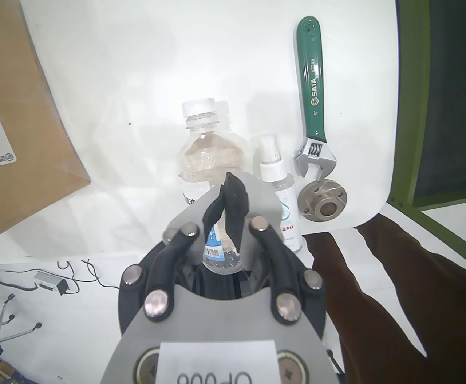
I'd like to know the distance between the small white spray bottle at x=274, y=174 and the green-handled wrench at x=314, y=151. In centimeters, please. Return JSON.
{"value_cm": 5.4}

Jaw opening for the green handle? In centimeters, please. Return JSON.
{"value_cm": 2.1}

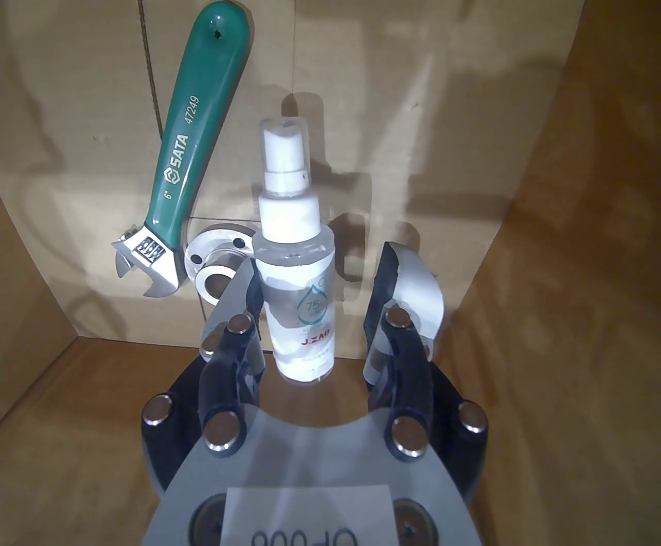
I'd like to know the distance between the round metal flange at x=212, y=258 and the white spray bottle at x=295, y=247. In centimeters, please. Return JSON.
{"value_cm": 5.8}

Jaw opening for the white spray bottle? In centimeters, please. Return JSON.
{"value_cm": 3.5}

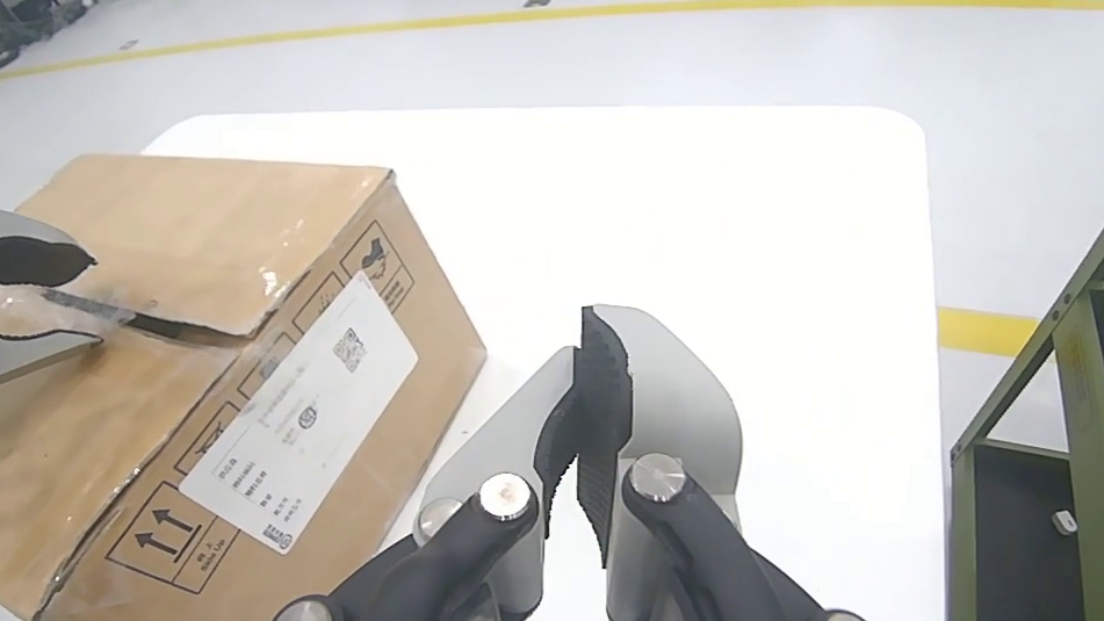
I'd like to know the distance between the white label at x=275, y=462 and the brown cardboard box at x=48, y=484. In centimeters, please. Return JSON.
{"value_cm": 8.4}

